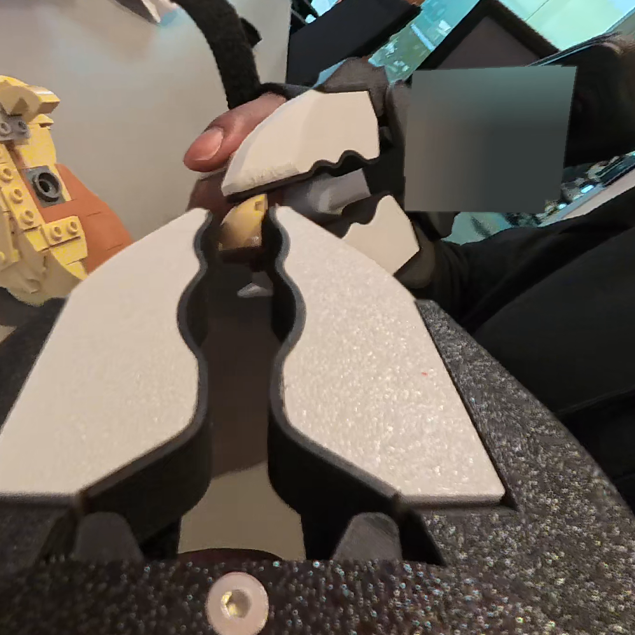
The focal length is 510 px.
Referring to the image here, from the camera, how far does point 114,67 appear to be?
0.341 metres

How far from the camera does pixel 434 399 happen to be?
8.0 centimetres

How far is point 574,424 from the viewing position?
249 millimetres

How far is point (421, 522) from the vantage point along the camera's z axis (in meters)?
0.067

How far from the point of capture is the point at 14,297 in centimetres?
18.5

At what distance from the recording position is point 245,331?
28.7 centimetres

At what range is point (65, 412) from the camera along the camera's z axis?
0.070 metres
